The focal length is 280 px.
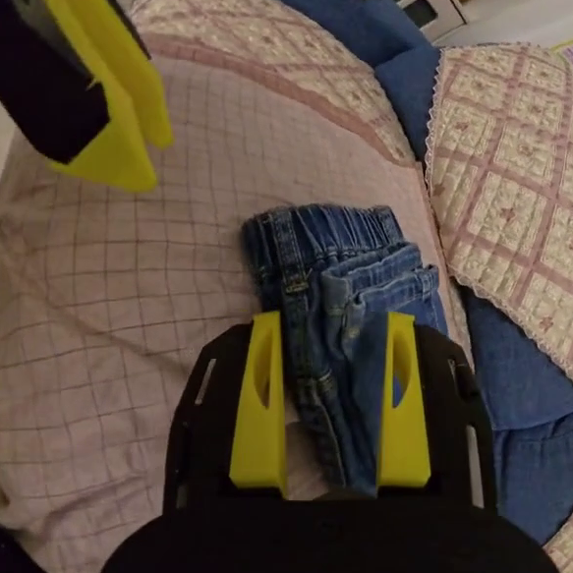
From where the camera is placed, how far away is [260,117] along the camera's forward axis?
0.293 meters

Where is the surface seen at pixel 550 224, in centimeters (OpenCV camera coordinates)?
(48.5, -13.8, 35.5)

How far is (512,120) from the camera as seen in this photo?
419 millimetres

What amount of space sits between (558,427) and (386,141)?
72.1cm

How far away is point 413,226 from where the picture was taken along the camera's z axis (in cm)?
43.3

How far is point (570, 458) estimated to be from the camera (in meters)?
0.275

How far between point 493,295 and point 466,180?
9.56 inches

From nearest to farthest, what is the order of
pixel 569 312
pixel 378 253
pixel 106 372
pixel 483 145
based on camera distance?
1. pixel 106 372
2. pixel 378 253
3. pixel 569 312
4. pixel 483 145

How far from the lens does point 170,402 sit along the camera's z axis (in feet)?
0.491

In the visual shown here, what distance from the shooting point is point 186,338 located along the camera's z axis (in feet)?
0.560

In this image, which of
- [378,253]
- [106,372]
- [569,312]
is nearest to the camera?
[106,372]

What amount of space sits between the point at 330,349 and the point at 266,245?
0.289 ft

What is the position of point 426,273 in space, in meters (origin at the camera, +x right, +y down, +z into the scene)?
(0.136, -0.015, 0.248)

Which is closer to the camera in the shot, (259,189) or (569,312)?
(259,189)

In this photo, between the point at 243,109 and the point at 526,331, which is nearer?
the point at 243,109

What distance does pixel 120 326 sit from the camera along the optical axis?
15.0 cm

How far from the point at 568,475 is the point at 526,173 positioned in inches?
25.13

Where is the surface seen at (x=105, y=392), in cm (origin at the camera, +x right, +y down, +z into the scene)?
(-10.3, 5.3, 13.1)

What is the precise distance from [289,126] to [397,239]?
0.643ft

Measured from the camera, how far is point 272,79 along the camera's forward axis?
0.345m

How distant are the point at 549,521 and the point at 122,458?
2.361 ft

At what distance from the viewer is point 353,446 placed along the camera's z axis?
17.3cm

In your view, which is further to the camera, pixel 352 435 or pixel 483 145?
pixel 483 145
